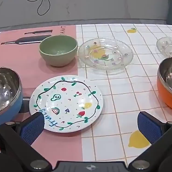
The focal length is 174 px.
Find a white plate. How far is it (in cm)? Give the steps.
Position in the image: (67, 102)
Edge pixels: (29, 107), (103, 100)
Apparent span = √((103 − 29)² + (107 − 100)²) = 74 px
Real span ≈ 14.2 cm
Depth = focal length × real span / apparent span = 174 × 14.2 / 74 = 33.4 cm
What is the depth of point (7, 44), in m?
0.504
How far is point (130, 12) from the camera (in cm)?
153.2
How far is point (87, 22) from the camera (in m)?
1.511
